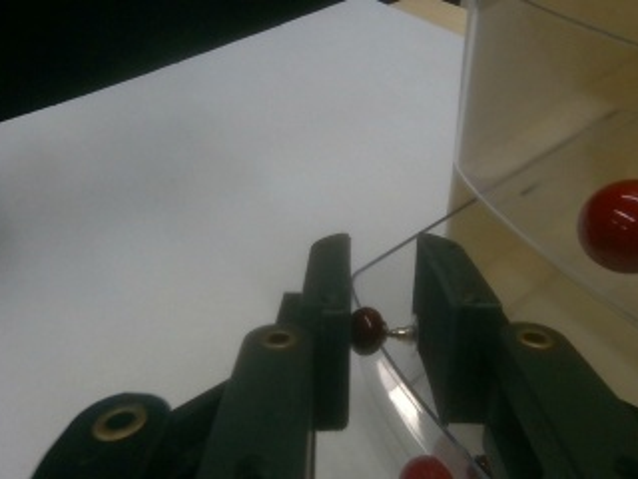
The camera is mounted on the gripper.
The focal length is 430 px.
depth at the surface at (523,112) (millimeters): 139
depth at the surface at (192,134) (millimeters): 371
depth at the surface at (479,102) (millimeters): 125
depth at the surface at (429,170) (millimeters): 305
depth at the surface at (339,200) (millimeters): 294
